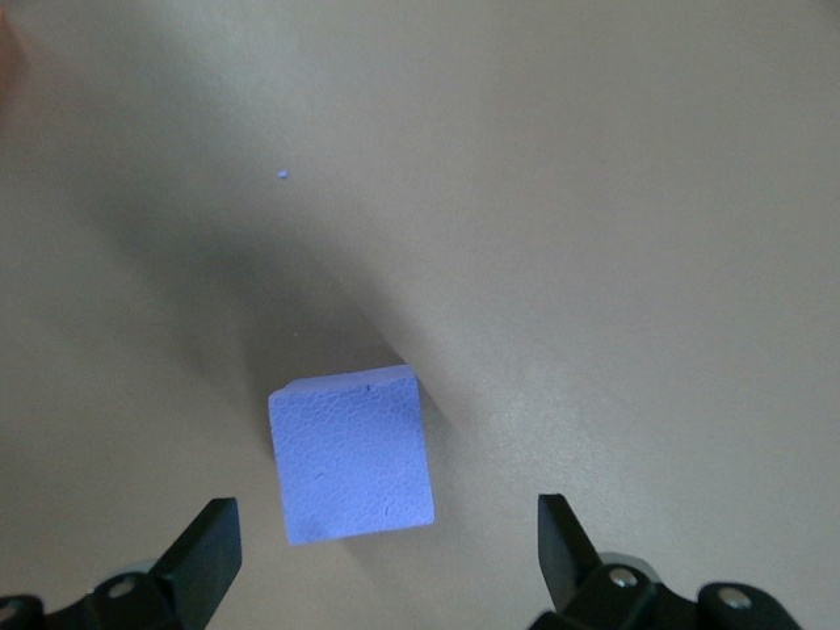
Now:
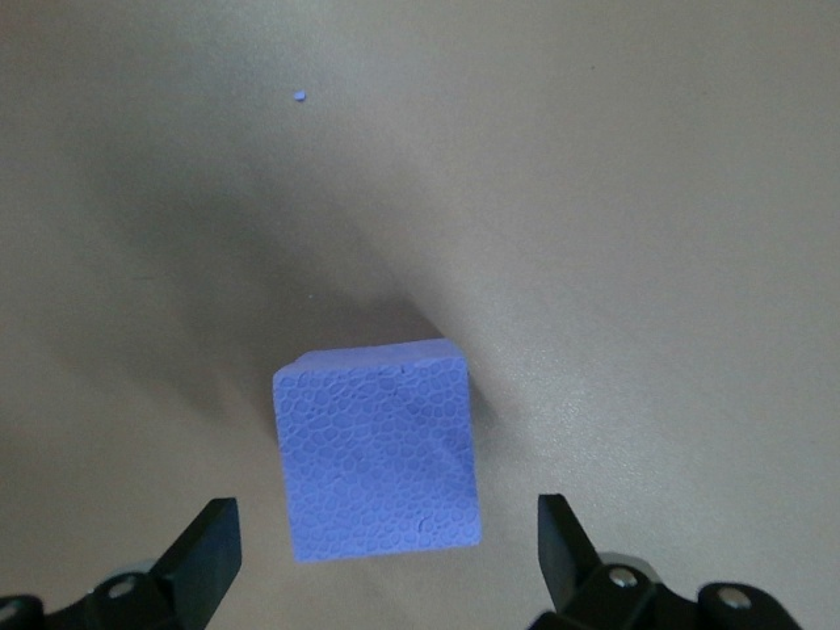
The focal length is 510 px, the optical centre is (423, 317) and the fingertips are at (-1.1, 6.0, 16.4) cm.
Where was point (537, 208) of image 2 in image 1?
[477, 256]
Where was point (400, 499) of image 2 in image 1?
[370, 490]
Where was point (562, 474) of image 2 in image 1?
[508, 473]
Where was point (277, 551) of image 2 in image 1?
[273, 537]
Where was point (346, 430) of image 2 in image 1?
[326, 437]
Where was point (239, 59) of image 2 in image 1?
[233, 147]
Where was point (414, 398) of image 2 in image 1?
[378, 410]
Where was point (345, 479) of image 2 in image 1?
[327, 476]
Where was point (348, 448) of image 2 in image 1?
[328, 451]
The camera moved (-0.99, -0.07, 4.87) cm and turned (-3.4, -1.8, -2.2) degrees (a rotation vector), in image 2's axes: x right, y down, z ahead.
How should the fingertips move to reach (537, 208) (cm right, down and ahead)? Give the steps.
Same point in image 1: (477, 256)
Lens distortion: small
Without the rotation = (477, 256) rotated by (3.4, 1.8, 2.2) degrees = (497, 227)
Disparity in x = 497 - 537 = -40 px
Pixels from centre = 497 - 423 = 74 px
Depth = (focal length · move right - pixels from centre · move ahead) / disparity = (510 · (-0.99) - 74 · 4.87) / (-40) = (-504.9 - 360.38) / (-40) = -865.28 / (-40) = 21.6 cm
Right of the camera = (x - centre x) · depth / focal length = (537 - 423) · 21.6 / 510 = 4.8 cm
Down from the camera = (y - centre y) · depth / focal length = (208 - 317) · 21.6 / 510 = -4.6 cm
Offset = (right, down, depth) - fingertips = (4.8, -4.6, 21.6) - (-1.1, 6.0, 16.4) = (5.9, -10.6, 5.2) cm
Would the fingertips close on that exact spot? no
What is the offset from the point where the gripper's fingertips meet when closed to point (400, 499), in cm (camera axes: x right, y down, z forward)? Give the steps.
Same point in image 1: (370, 490)
Lens distortion: small
Without the rotation = (370, 490) rotated by (3.4, 1.8, 2.2) degrees = (381, 455)
Disparity in y = 455 - 499 = -44 px
Pixels from centre = 455 - 317 = 138 px
Depth = (focal length · move down - pixels from centre · move ahead) / disparity = (510 · (-0.07) - 138 · 4.87) / (-44) = (-35.7 - 672.06) / (-44) = -707.76 / (-44) = 16.1 cm
Right of the camera = (x - centre x) · depth / focal length = (400 - 423) · 16.1 / 510 = -0.7 cm
Down from the camera = (y - centre y) · depth / focal length = (499 - 317) · 16.1 / 510 = 5.7 cm
Offset = (right, down, depth) - fingertips = (-0.7, 5.7, 16.1) - (-1.1, 6.0, 16.4) = (0.4, -0.3, -0.3) cm
Would the fingertips close on that exact spot? yes
